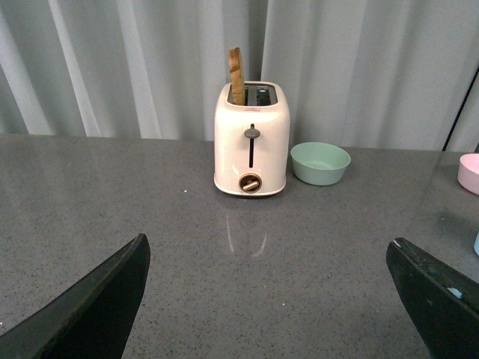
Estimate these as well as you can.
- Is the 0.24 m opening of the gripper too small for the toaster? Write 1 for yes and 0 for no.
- 0
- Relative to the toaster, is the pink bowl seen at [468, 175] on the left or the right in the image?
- Right
